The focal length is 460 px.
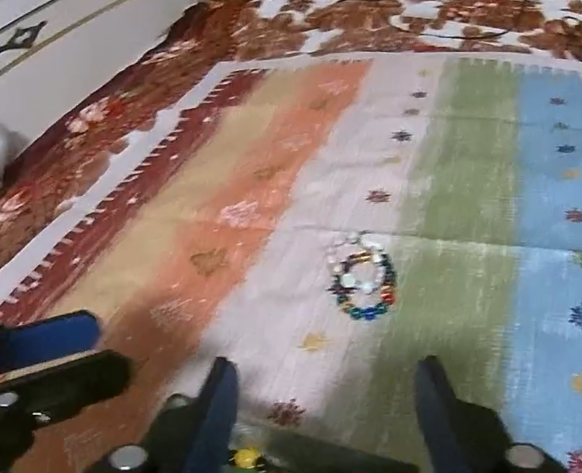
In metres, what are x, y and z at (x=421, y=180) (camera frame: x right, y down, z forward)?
(0.130, -0.057, 0.445)

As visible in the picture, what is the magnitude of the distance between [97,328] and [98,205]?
41.5cm

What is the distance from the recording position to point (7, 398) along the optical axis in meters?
0.121

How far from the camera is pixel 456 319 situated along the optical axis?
314mm

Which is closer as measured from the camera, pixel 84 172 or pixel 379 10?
pixel 84 172

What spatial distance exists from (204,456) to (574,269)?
1.094 ft

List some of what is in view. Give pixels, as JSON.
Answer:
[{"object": "beaded bracelet", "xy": [364, 280]}]

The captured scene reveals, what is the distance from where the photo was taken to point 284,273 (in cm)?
39.1

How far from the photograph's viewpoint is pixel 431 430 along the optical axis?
96 mm

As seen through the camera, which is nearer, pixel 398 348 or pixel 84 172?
pixel 398 348

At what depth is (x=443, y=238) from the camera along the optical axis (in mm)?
379

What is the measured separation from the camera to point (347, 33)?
81.4cm

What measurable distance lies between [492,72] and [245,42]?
0.514 m

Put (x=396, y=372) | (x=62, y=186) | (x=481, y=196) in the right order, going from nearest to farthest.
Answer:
1. (x=396, y=372)
2. (x=481, y=196)
3. (x=62, y=186)

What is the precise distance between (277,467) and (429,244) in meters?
0.225

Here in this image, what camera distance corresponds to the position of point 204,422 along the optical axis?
96 mm

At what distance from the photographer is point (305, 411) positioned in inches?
11.30

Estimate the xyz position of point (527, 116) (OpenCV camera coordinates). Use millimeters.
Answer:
(286, -151, 495)
